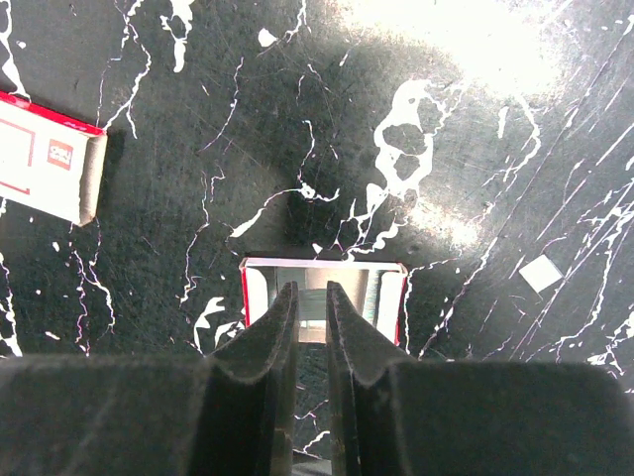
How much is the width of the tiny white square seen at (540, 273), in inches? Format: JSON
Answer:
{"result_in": 0.5}
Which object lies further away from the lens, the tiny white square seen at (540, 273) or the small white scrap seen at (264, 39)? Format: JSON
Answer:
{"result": "tiny white square"}
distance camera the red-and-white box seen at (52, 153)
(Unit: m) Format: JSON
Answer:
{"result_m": 0.147}
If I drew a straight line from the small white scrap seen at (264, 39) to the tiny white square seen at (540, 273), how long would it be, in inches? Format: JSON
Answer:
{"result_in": 5.7}
